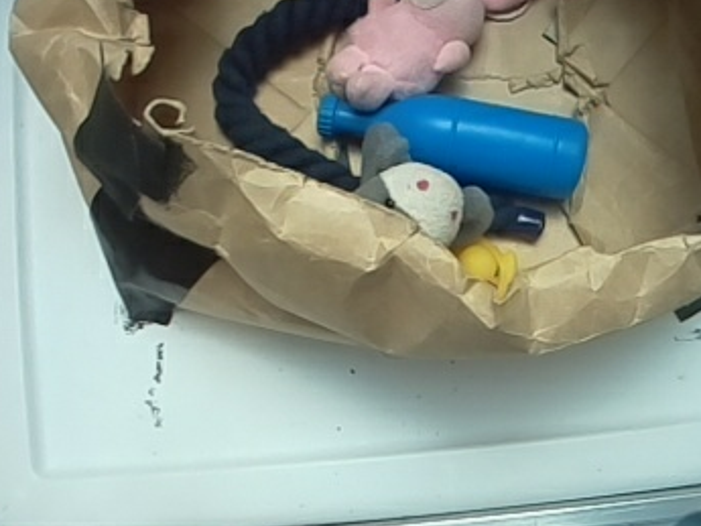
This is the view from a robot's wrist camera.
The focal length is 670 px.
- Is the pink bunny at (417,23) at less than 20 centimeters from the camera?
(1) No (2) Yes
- (1)
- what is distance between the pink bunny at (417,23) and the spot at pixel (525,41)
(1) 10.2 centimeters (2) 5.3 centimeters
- (2)
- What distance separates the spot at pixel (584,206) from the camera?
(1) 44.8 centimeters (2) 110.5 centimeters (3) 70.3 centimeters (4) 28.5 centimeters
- (4)
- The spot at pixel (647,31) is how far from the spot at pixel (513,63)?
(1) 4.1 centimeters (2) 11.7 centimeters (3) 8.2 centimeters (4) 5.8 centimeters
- (4)
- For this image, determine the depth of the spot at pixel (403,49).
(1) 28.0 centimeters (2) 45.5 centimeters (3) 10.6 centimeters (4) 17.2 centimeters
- (1)
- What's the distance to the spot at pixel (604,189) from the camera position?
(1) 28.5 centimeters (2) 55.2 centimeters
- (1)
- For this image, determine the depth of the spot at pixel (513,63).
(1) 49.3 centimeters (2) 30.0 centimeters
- (2)
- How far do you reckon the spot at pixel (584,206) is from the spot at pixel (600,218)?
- 0.9 centimeters
